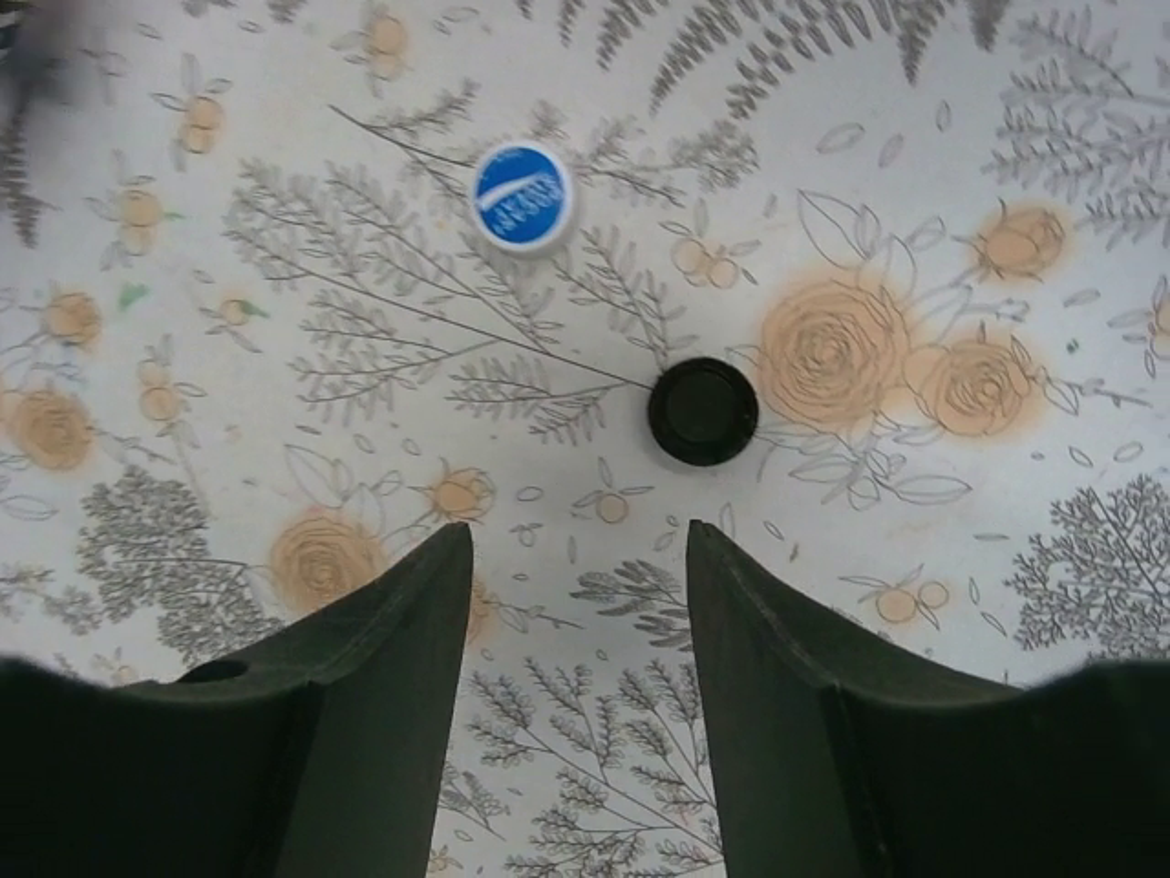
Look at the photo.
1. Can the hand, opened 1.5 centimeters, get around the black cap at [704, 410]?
no
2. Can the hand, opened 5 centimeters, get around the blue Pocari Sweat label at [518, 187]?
yes
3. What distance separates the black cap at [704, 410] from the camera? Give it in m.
0.203 meters.
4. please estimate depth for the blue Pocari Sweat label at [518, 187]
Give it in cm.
18.9 centimeters, roughly.
